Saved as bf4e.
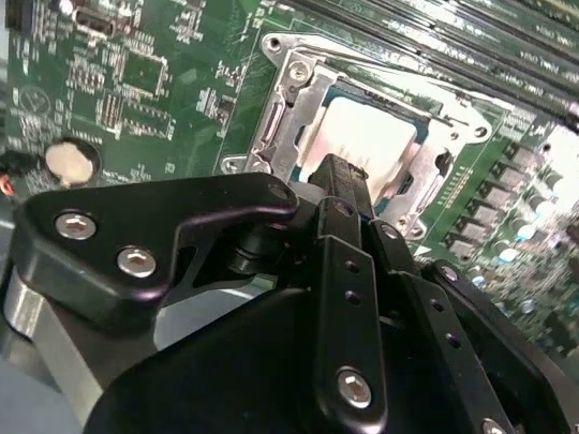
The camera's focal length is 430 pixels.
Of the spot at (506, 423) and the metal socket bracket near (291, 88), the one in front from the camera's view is the spot at (506, 423).
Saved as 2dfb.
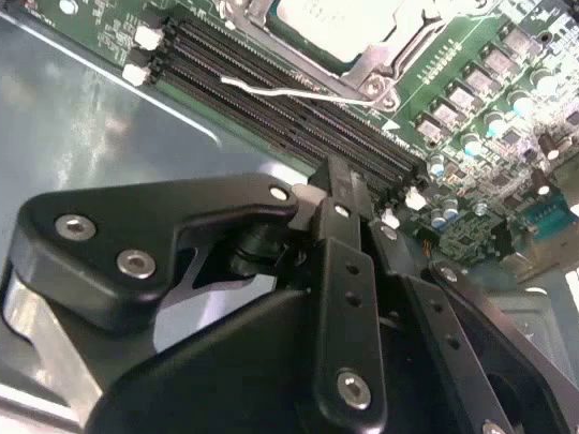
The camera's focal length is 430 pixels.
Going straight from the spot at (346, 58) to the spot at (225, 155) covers 7.9cm.
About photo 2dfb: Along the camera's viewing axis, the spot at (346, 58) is 18.1cm out.
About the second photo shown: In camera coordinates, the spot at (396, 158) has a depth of 21.7cm.
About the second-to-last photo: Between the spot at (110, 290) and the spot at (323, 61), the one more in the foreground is the spot at (110, 290).
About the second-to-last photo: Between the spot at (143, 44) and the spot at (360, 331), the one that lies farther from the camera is the spot at (143, 44).
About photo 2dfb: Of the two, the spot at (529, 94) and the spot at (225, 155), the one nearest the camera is the spot at (529, 94).
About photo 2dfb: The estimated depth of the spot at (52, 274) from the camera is 6.7cm.
